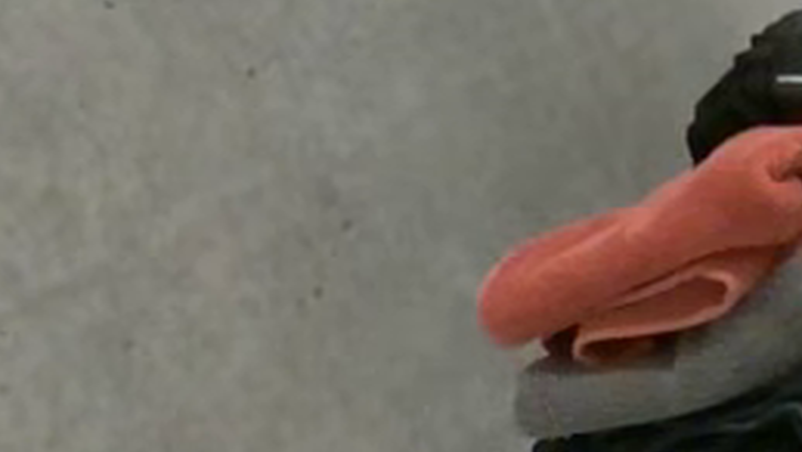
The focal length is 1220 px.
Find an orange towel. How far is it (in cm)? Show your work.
Position in the image: (710, 227)
Edge pixels: (647, 198), (708, 317)
Size in pixels = sqrt((708 - 647)^2 + (317 - 198)^2) = 134 px
True size ≈ 6.3 cm
Distance = focal length * true size / size in pixels = 1220 * 6.3 / 134 = 57.4 cm
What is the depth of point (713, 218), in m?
0.55
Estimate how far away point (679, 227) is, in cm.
56.0
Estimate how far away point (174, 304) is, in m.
0.84
